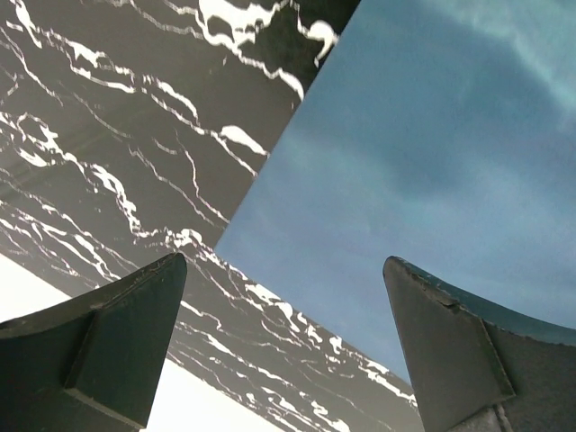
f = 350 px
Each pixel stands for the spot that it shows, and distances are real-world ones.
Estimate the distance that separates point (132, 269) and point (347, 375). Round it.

0.22 meters.

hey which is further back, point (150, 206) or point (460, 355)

Point (150, 206).

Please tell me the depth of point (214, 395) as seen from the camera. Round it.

0.45 meters.

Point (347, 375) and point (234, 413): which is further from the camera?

Point (234, 413).

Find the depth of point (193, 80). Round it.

0.18 meters.

